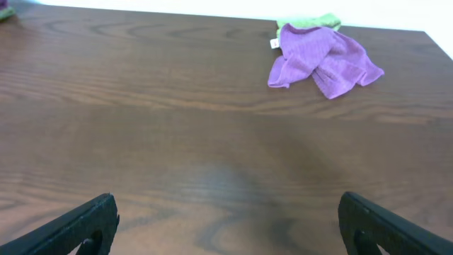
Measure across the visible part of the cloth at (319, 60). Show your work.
Physical size ≈ 21.3 cm
Endpoints: (282, 53), (383, 74)
Size in pixels = √((383 − 282)² + (74 − 53)²) = 103 px
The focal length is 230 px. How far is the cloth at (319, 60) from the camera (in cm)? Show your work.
Distance = focal length × physical size ÷ size in pixels = 230 × 21.3 ÷ 103 = 47.6 cm
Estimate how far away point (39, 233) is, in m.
0.060
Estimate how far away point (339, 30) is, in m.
0.607
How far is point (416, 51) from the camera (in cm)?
56.5
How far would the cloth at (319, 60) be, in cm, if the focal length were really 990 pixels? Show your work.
Distance = focal length × physical size ÷ size in pixels = 990 × 21.3 ÷ 103 = 204.7 cm
